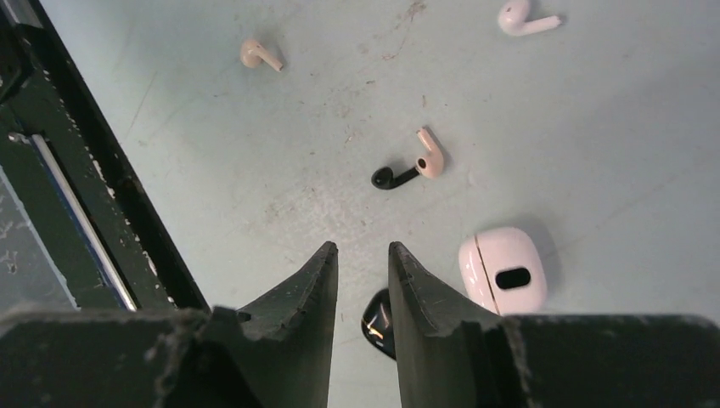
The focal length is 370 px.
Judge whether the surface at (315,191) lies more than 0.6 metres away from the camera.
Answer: No.
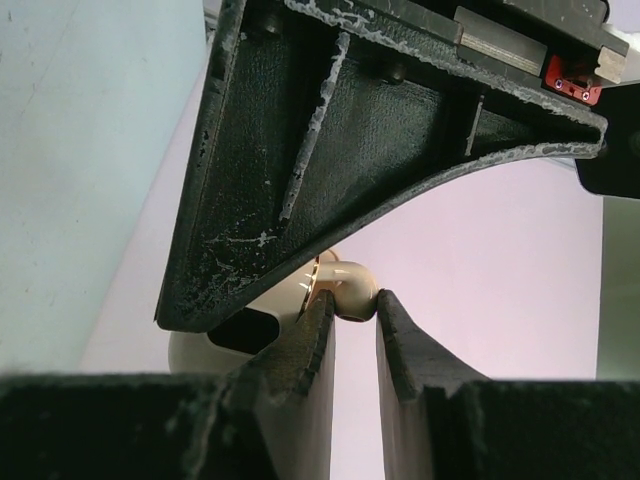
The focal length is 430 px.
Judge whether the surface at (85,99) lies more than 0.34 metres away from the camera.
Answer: Yes.
